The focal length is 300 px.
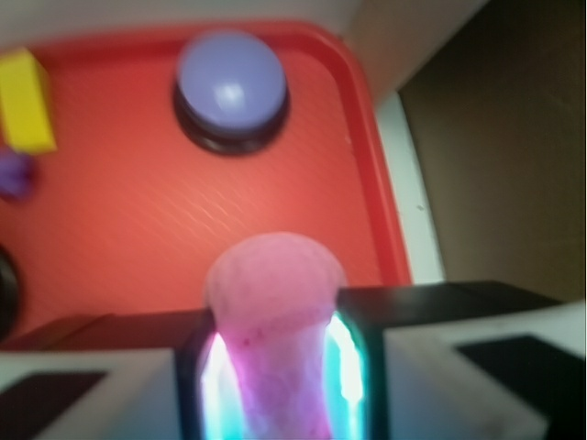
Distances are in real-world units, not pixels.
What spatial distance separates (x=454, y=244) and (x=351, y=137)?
4.61 inches

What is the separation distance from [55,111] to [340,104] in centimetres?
21.9

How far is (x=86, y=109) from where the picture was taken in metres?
0.212

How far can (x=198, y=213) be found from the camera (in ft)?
0.711

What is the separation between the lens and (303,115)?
0.242 m

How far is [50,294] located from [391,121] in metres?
0.293

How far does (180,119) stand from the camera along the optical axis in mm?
219

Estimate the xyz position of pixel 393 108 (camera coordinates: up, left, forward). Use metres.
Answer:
(0.101, -0.099, 0.259)

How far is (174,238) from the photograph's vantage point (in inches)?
8.33

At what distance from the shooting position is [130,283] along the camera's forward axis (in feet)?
0.671

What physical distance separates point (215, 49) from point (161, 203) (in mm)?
112

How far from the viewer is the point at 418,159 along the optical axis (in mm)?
252

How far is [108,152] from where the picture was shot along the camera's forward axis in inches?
8.32

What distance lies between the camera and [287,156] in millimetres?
235

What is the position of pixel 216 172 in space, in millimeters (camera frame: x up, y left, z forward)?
(38, 46, 224)

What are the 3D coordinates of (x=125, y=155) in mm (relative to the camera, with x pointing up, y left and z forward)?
(50, 110, 213)

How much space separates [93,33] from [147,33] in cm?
4.0

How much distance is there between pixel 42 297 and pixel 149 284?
0.235 ft
